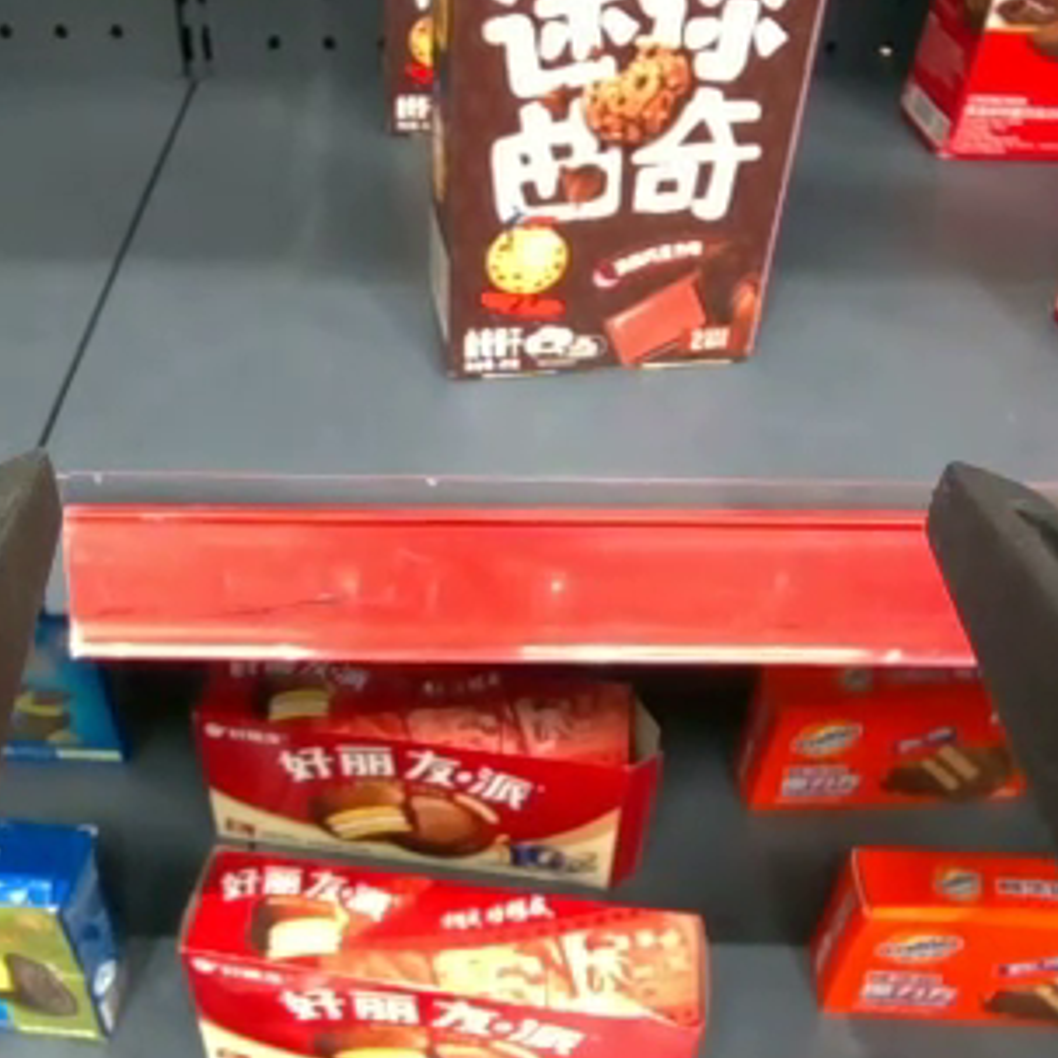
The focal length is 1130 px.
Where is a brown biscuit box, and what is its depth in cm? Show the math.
Pixel: (623, 12)
Endpoints: (435, 137), (795, 141)
Size in the image = sqrt((795 - 435)^2 + (141 - 137)^2) = 360 px
True size ≈ 9.1 cm
Distance from the camera = focal length * true size / size in the image = 1130 * 9.1 / 360 = 28.6 cm
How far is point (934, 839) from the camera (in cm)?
65.1
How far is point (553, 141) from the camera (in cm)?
27.8
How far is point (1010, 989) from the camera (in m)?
0.56
